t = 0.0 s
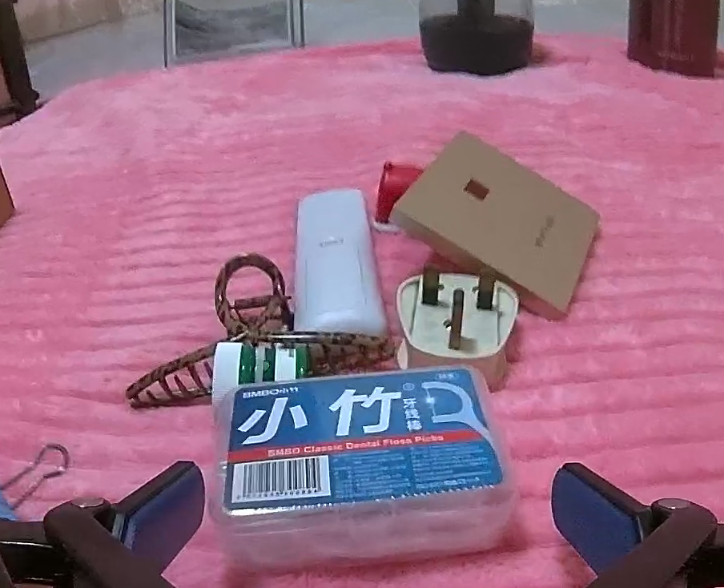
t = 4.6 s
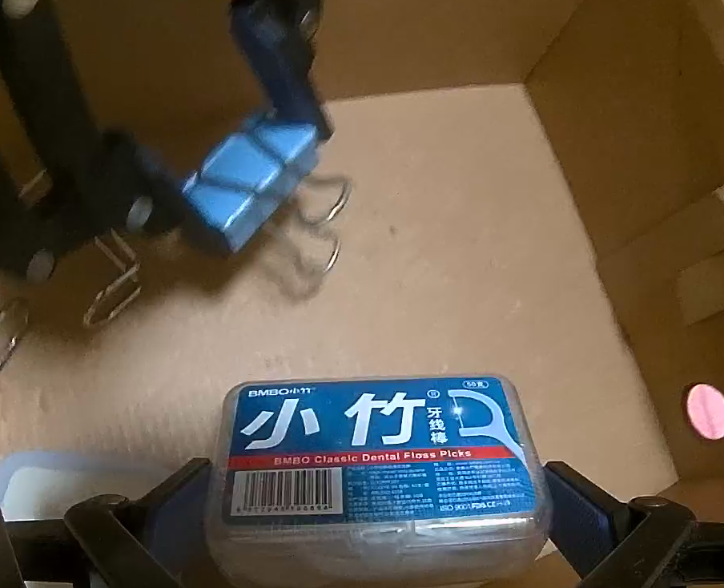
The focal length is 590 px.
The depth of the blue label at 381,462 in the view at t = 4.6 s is 0.12 m.
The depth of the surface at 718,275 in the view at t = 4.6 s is 0.17 m.
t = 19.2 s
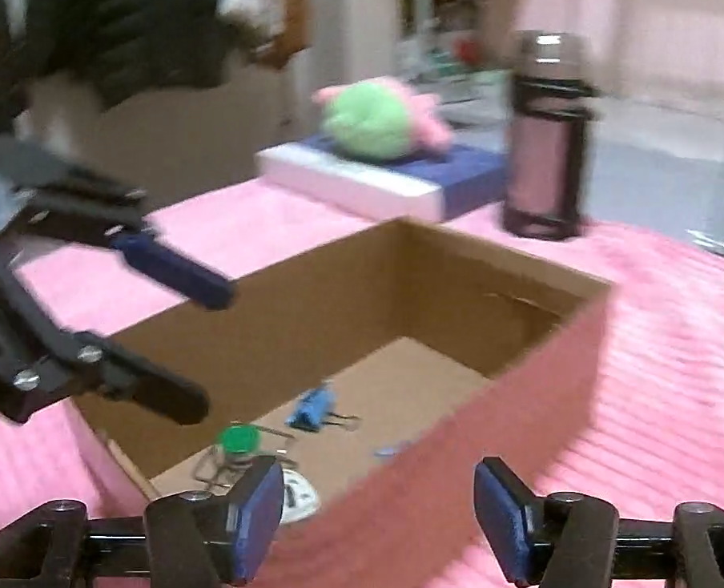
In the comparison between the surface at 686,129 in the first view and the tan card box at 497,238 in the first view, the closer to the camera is the tan card box at 497,238 in the first view.
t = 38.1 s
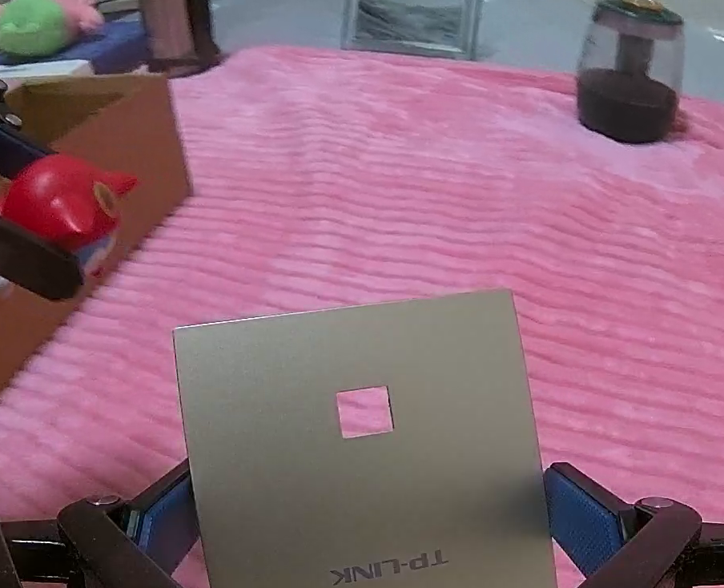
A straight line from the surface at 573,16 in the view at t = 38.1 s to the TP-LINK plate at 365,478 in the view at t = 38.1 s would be 1.18 m long.
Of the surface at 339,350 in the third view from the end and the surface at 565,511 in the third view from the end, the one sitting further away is the surface at 339,350 in the third view from the end.
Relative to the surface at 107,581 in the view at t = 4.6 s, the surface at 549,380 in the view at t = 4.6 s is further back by 0.15 m.
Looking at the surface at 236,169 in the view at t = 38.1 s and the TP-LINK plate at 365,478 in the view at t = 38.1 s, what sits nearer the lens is the TP-LINK plate at 365,478 in the view at t = 38.1 s.
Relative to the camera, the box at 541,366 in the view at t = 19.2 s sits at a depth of 0.34 m.
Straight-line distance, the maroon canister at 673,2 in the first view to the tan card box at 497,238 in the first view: 0.50 m.
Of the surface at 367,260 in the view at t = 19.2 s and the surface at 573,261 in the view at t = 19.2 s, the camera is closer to the surface at 367,260 in the view at t = 19.2 s.
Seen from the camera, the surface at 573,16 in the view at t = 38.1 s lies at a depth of 1.05 m.
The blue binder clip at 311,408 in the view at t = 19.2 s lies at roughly 0.48 m from the camera.
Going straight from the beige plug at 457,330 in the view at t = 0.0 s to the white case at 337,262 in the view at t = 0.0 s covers 0.08 m.
